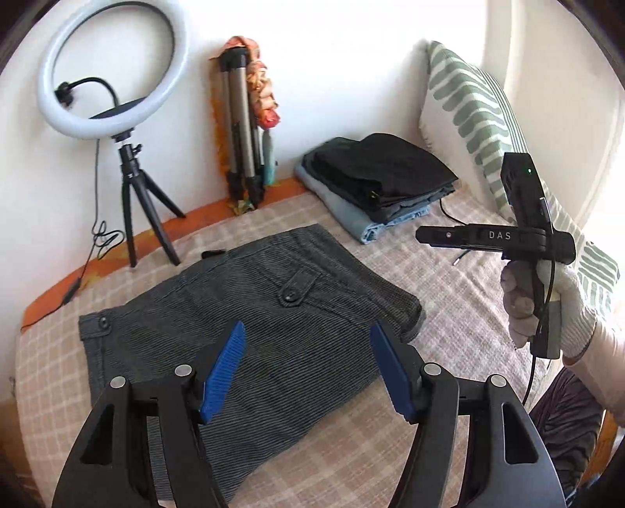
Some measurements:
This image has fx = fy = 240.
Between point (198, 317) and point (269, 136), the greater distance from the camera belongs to point (269, 136).
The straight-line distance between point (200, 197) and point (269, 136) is 19 centimeters.
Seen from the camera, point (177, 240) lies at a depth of 38 centimeters.
